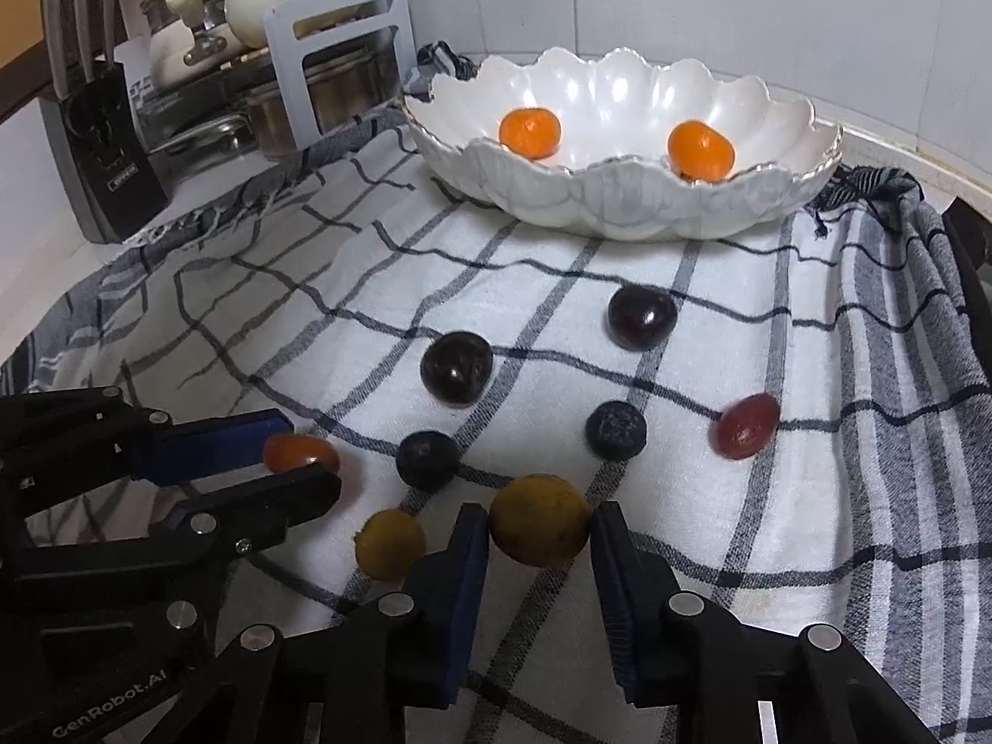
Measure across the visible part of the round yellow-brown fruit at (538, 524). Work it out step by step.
True size ≈ 2.5 cm
Edges: (532, 565), (546, 475)
Size in pixels = √((546 − 532)² + (565 − 475)²) = 91 px
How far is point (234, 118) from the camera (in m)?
0.385
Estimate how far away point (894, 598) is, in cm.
10.5
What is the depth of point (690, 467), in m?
0.159
